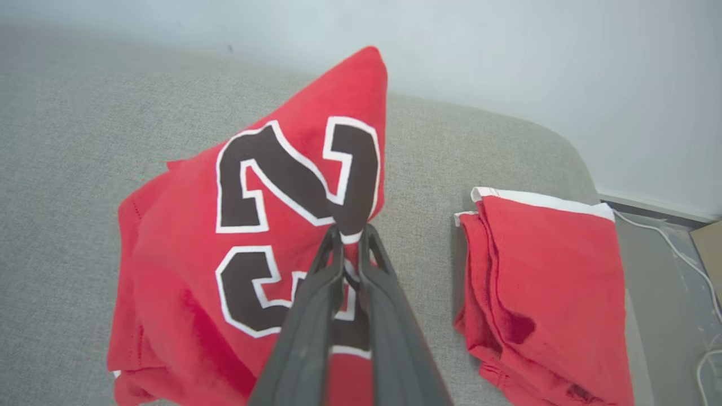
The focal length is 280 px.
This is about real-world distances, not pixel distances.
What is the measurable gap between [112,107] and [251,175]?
0.276 metres

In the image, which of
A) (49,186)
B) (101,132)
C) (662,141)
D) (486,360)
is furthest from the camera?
(662,141)

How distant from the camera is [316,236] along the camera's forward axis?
10.5 cm

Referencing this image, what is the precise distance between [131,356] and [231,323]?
0.256 ft

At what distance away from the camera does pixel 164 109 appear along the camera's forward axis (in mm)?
277

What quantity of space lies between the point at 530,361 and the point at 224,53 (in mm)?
603

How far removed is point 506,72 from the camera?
45.3cm

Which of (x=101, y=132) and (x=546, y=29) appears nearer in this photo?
(x=101, y=132)

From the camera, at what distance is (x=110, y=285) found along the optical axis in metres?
0.195

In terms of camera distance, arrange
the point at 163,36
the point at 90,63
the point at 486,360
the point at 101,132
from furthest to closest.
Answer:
the point at 163,36 → the point at 90,63 → the point at 101,132 → the point at 486,360

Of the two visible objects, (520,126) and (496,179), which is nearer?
(496,179)

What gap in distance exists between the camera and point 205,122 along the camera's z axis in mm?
275

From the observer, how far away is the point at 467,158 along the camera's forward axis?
1.019 ft

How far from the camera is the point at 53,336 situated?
0.178m

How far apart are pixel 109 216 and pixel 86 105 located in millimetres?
140

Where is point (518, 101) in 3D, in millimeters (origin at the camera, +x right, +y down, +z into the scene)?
(287, -182, 498)

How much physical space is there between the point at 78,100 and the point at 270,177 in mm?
316

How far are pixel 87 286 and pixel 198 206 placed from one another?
0.523ft

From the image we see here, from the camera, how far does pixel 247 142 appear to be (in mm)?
108

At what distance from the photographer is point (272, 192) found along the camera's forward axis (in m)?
0.104

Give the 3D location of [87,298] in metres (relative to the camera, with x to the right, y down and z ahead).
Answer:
(-0.195, 0.069, 0.190)

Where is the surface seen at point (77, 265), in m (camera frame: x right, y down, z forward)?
(-0.210, 0.048, 0.197)

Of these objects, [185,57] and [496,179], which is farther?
[185,57]
